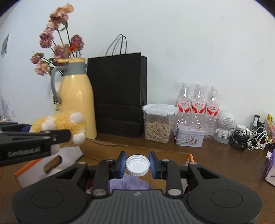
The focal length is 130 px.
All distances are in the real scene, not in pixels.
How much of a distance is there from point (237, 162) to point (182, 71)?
41.9 centimetres

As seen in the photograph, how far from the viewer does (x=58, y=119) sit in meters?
0.156

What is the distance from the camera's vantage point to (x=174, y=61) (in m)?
0.485

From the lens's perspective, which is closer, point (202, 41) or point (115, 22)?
point (202, 41)

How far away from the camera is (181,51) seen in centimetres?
46.1

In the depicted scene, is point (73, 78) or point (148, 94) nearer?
point (73, 78)

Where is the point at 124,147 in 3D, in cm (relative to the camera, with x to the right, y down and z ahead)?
(-3.2, 5.9, 31.5)

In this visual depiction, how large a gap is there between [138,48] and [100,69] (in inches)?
7.70

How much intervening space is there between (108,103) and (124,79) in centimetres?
12.0

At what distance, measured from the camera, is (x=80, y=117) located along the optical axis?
0.186 metres

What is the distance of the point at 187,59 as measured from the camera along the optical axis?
46.6cm

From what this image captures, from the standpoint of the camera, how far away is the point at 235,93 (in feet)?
1.463

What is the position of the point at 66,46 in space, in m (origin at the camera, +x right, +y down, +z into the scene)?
(-0.284, -0.308, 0.385)

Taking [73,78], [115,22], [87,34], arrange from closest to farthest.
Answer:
[73,78] → [115,22] → [87,34]

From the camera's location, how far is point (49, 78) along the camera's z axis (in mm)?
687

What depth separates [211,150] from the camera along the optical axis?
0.414 metres

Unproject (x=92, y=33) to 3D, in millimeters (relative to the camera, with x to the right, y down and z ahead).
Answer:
(-241, -484, 521)

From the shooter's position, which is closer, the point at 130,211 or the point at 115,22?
the point at 130,211

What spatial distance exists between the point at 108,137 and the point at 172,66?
1.331 feet

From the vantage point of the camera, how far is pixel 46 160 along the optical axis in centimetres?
24.4

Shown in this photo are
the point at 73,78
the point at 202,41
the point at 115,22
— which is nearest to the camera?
the point at 73,78

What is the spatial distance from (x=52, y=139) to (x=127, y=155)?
0.219 meters

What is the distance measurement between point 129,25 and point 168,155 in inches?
22.61
